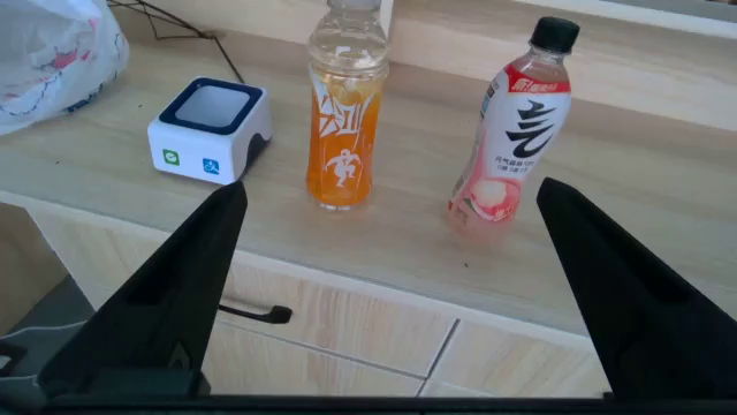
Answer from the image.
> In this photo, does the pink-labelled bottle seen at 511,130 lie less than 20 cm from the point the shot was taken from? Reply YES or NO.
NO.
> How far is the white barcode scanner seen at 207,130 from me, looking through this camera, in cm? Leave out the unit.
38.1
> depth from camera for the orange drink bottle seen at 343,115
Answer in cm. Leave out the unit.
31.3
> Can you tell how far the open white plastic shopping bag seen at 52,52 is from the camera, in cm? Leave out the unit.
56.1
